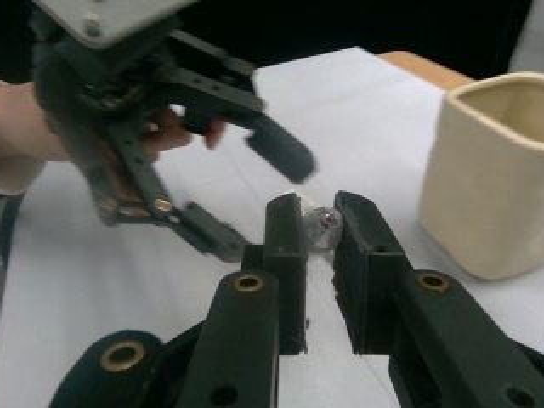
Input: depth of the spot at pixel column 296, row 344
A rough figure will do.
Output: 8cm
Input: What is the depth value of the spot at pixel column 7, row 288? A rough figure will do.
Output: 27cm
Input: What's the distance from my viewpoint to the spot at pixel column 184, row 128? A rough figure will do.
Output: 23cm
Input: I want to know how far the spot at pixel column 296, row 344 is from the spot at pixel column 361, row 157. A rough figure will do.
Output: 31cm
Input: Which has the larger depth value, the spot at pixel column 514, row 22 or the spot at pixel column 101, row 126?
Output: The spot at pixel column 514, row 22
Input: whats closer to the camera the spot at pixel column 466, row 28 or the spot at pixel column 361, row 157
Output: The spot at pixel column 361, row 157
